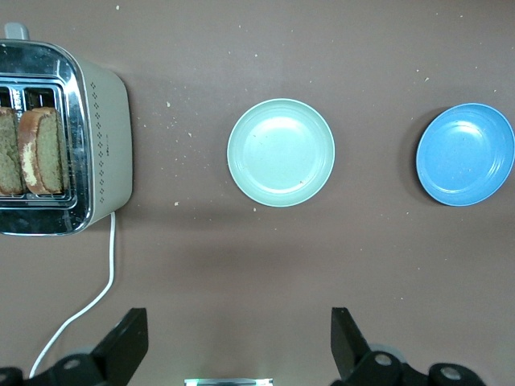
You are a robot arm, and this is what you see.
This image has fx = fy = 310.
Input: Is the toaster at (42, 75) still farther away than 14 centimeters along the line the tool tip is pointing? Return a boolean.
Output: true
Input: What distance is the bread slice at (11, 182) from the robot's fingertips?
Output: about 38.2 centimeters
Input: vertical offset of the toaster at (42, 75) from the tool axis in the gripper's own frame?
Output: up 19.0 centimeters
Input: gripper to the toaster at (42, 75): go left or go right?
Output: left
